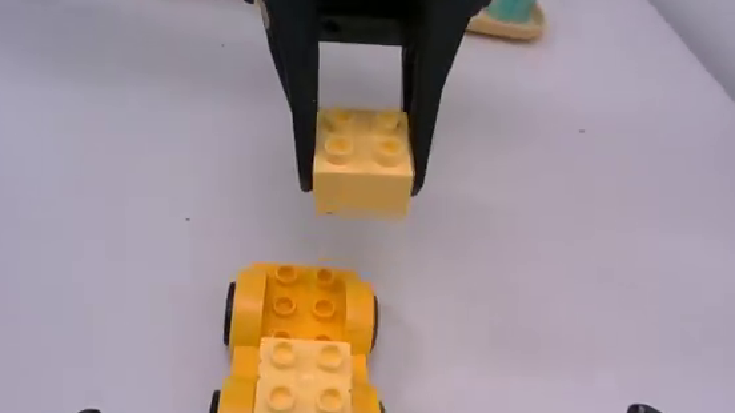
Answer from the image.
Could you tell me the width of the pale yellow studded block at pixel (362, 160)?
roughly 3 centimetres
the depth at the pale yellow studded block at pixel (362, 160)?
The pale yellow studded block at pixel (362, 160) sits about 17 centimetres away.
